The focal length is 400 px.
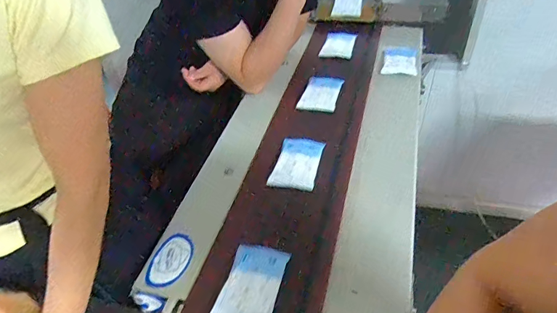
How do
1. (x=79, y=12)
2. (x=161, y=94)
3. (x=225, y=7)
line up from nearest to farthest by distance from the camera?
1. (x=79, y=12)
2. (x=225, y=7)
3. (x=161, y=94)

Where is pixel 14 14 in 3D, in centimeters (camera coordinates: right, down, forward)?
(-25.4, -13.7, 38.2)

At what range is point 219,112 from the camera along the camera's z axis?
1007 millimetres

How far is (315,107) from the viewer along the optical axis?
915 millimetres

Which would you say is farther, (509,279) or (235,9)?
(235,9)

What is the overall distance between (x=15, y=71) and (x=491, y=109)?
1496 millimetres

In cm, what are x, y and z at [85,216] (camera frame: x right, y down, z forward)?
(-25.3, 7.9, 52.2)

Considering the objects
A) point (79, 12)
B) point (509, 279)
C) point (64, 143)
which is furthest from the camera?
point (64, 143)

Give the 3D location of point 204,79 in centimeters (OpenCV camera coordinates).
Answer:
(-17.8, -18.6, 95.4)

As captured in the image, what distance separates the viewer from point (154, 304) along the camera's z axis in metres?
0.652

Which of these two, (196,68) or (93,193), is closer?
(93,193)

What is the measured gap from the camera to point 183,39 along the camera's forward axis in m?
0.913

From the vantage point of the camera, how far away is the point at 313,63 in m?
1.146

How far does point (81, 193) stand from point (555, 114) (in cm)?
144.2

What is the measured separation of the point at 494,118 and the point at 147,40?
4.216 feet

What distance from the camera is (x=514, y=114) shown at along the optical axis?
57.22 inches

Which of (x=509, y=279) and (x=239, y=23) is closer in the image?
(x=509, y=279)

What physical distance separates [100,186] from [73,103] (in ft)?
0.389

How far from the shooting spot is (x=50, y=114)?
0.460 m

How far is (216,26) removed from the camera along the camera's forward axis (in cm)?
89.9

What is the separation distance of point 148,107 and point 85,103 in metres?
0.519

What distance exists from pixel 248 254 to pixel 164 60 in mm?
538

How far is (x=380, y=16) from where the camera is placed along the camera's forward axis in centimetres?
126.9
